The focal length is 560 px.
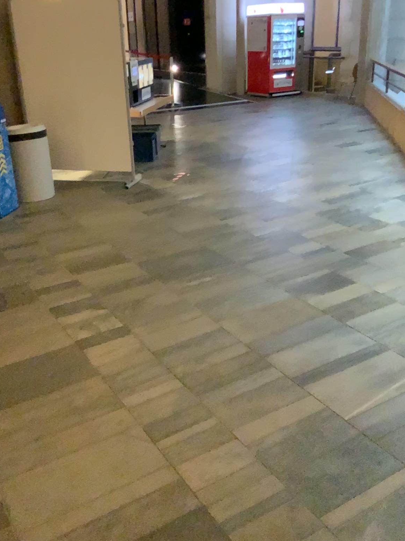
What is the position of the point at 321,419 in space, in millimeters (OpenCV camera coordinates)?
(516, 643, 2440)

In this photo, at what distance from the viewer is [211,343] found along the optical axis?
3.05 metres

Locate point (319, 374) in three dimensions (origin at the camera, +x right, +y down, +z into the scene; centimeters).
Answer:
(57, 51, 275)

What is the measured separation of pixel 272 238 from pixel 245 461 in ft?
8.08

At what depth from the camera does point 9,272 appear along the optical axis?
4.00 metres

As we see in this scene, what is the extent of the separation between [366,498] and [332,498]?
0.12 meters

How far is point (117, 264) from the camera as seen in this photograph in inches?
161

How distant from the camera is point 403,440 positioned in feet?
7.55

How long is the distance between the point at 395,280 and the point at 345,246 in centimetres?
64

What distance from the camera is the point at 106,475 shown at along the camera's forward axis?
2.18m

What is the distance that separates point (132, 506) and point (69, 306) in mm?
1680

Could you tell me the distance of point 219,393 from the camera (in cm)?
264

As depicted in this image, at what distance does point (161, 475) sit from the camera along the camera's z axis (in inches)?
85.6

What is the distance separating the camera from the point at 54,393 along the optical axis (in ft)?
8.76

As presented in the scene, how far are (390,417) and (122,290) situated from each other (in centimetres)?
189

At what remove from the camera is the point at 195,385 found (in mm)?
2701

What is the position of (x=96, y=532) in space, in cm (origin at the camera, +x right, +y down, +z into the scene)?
(-36, 89, 194)

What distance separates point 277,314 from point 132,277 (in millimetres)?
1092
